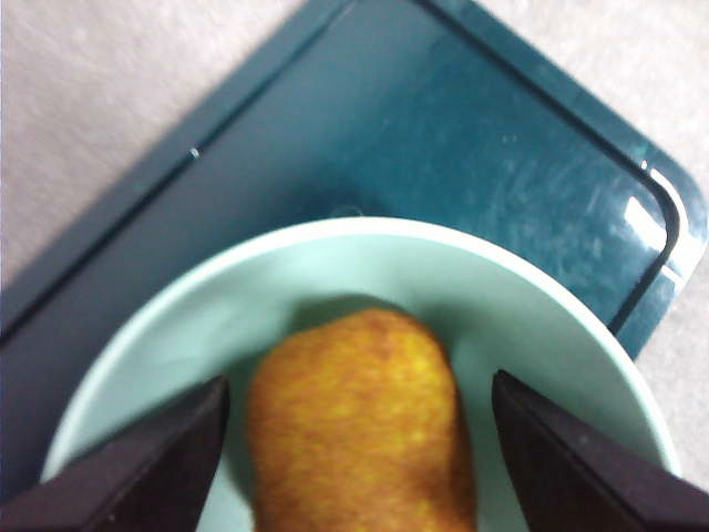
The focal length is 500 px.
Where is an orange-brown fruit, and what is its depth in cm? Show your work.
Pixel: (355, 426)
Opposite edges: (246, 419), (463, 419)
Size in pixels = 463 − 246 = 217 px
Real size ≈ 5.0 cm
Depth = focal length × real size / size in pixels = 500 × 5.0 / 217 = 11.5 cm
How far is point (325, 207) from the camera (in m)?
0.166
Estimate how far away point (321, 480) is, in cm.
10.5
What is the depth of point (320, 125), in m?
0.172
